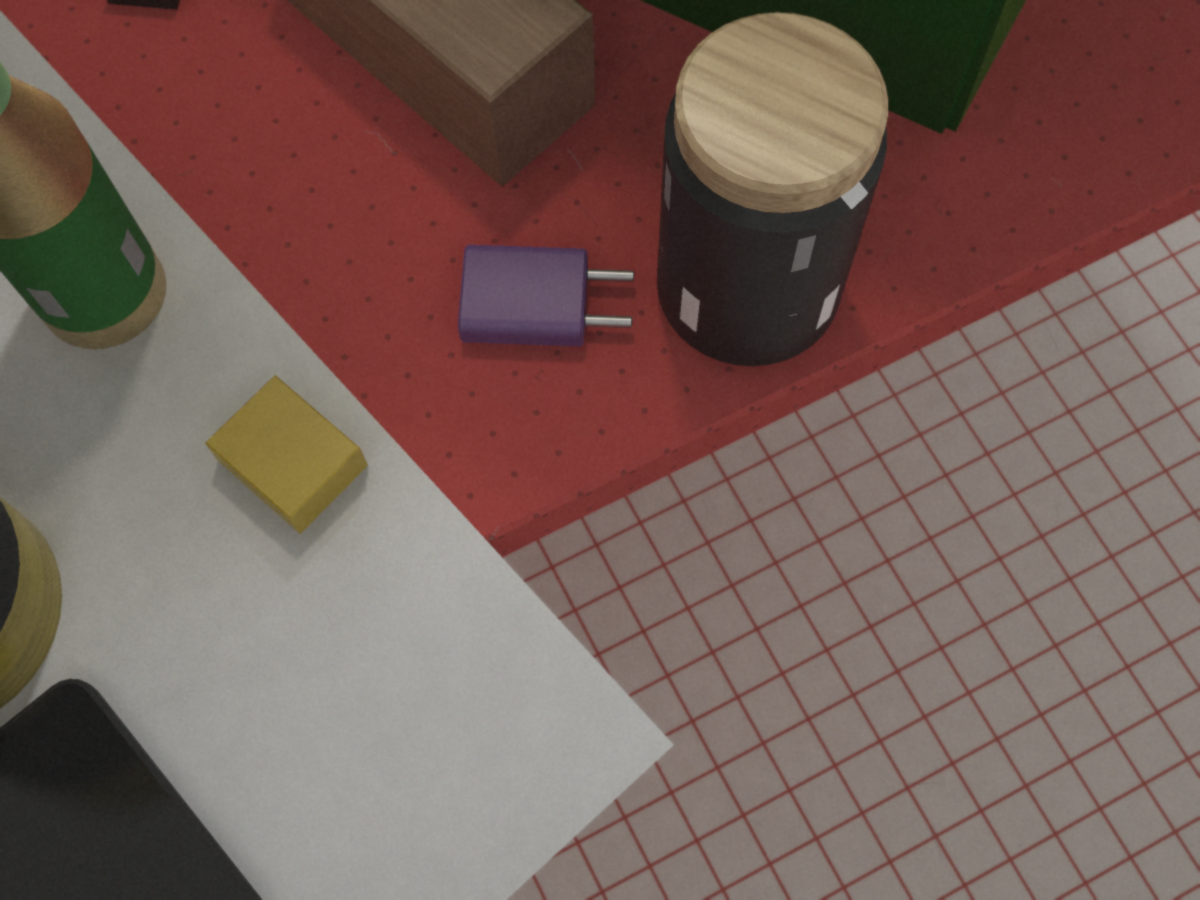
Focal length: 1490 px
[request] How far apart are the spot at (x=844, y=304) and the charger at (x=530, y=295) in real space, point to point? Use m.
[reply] around 0.119 metres
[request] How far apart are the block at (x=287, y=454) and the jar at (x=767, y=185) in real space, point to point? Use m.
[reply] around 0.197 metres
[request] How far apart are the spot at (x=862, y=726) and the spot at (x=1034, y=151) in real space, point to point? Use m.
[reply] around 0.701 metres
